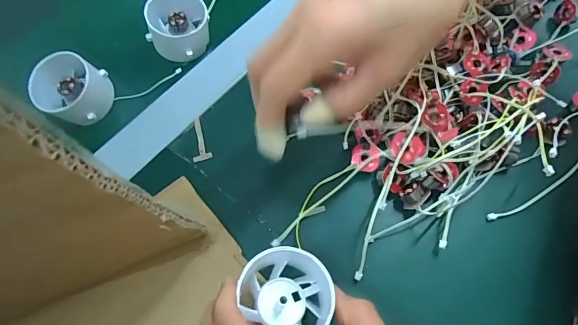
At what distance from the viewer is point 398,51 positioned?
18.8 centimetres

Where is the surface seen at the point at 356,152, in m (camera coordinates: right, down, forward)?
(0.048, -0.007, 0.280)

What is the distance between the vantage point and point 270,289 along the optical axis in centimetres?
21.9

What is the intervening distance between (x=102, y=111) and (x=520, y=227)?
1.078ft

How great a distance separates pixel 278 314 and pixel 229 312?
0.04 meters

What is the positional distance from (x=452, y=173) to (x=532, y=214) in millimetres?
62

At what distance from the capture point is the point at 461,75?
284 millimetres

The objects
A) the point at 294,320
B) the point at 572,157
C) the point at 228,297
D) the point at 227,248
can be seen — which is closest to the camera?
the point at 228,297

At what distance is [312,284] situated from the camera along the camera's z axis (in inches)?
8.75

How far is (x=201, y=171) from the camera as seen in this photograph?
0.958ft

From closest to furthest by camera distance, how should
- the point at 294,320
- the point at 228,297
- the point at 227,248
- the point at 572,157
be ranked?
the point at 228,297 → the point at 294,320 → the point at 227,248 → the point at 572,157

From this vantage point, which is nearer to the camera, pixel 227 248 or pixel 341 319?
pixel 341 319

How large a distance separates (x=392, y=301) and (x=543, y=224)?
0.12 meters

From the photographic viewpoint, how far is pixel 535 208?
26.7 centimetres

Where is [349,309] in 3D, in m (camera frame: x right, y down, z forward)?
(0.031, 0.075, 0.198)

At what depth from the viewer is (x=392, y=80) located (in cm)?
19.9

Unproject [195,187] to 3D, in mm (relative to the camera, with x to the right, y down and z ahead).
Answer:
(-69, 18, 284)

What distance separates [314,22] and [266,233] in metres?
0.15

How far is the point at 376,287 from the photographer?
0.837 ft

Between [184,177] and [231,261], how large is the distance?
0.07 metres

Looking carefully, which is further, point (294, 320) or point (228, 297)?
point (294, 320)

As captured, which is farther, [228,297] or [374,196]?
[374,196]

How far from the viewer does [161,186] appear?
0.28 metres
